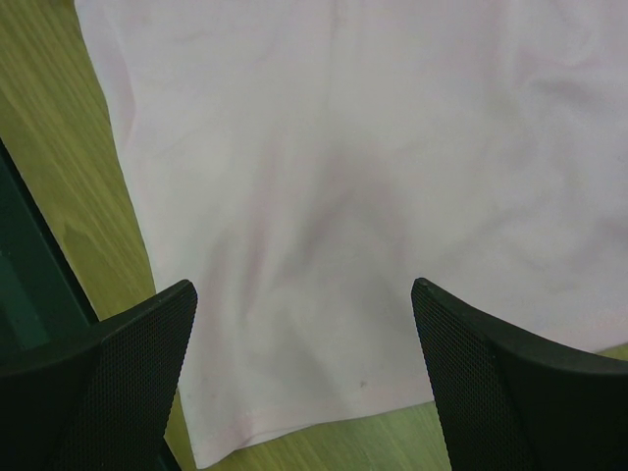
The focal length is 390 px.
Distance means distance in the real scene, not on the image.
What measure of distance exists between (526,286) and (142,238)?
0.252m

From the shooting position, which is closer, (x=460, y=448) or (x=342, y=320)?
(x=460, y=448)

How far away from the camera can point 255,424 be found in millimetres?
254

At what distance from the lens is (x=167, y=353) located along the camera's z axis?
0.121 metres

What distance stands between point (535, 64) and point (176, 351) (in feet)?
0.754

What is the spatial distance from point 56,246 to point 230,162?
16.2 centimetres

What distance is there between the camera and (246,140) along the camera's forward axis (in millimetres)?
254

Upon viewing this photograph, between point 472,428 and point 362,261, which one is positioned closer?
point 472,428

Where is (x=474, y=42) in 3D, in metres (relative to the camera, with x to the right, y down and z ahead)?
(0.090, -0.111, 0.218)

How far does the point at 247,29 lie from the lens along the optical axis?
0.254m

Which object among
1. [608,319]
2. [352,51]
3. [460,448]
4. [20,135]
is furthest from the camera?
[20,135]

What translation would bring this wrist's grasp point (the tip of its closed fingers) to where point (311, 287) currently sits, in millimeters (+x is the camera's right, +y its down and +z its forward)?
(3, 11, 94)

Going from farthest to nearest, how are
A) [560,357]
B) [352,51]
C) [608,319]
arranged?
[352,51] → [608,319] → [560,357]

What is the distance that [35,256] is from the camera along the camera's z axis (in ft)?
0.992

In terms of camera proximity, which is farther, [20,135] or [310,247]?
[20,135]

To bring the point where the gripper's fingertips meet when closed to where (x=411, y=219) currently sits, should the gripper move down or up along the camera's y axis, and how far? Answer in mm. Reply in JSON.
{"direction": "up", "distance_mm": 30}

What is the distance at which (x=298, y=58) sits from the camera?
0.802 ft

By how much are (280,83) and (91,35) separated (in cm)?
16.0

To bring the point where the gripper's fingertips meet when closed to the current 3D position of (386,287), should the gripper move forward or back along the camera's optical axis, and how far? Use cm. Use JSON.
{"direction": "forward", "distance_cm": 8.2}

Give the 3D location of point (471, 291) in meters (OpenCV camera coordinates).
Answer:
(0.088, 0.031, 0.219)

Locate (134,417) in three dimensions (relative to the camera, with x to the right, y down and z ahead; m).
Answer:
(-0.048, 0.047, 0.100)

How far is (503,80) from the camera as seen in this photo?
0.703 ft

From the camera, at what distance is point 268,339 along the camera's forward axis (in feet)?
0.824

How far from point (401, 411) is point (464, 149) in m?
0.159

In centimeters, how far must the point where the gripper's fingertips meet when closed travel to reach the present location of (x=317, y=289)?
9.4

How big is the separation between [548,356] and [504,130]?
17.4 centimetres

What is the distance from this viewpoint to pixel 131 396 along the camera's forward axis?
0.323 feet
